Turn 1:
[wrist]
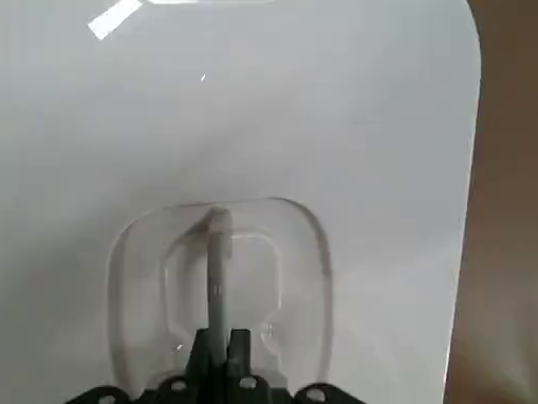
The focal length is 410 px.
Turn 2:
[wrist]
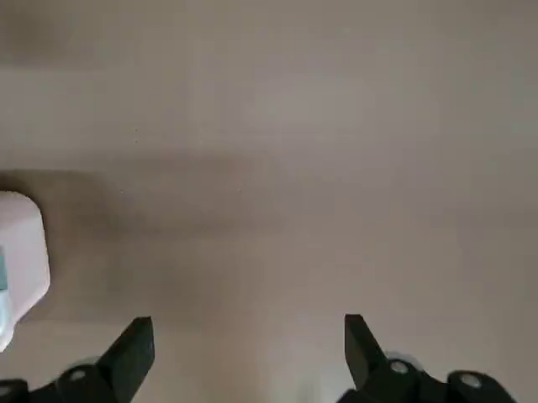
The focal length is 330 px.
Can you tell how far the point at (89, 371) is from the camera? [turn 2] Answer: That's 4 inches.
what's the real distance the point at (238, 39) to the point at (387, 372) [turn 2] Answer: Around 8 inches.
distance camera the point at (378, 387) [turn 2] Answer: About 3 inches.
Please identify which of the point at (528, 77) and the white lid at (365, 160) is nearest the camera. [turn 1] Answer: Going with the white lid at (365, 160).
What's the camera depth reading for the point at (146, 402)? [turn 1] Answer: The camera is 4 inches from the point at (146, 402).
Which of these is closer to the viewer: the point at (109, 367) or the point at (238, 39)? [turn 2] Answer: Should be the point at (109, 367).
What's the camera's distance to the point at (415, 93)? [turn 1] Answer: 7 inches from the camera.
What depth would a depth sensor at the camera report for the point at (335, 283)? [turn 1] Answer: Approximately 7 inches.
